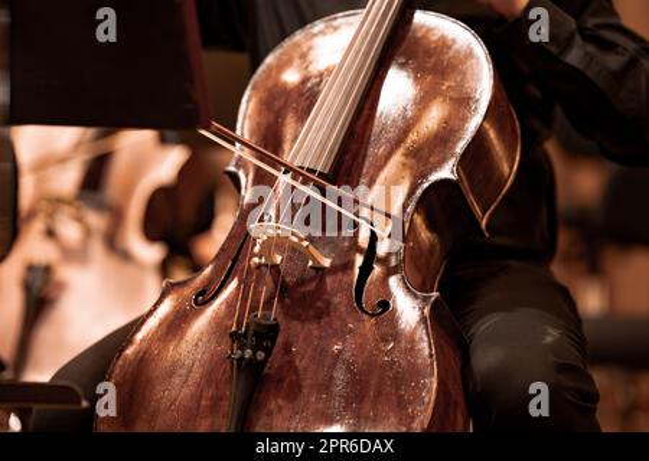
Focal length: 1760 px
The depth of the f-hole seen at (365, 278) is 2.33 m.
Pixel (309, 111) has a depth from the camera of 2.55 m.
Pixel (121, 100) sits 2.26 m from the camera.
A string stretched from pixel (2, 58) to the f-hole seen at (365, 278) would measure 0.55 m.
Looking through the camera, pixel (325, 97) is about 2.49 m away.
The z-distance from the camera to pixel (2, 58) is 2.28 m.
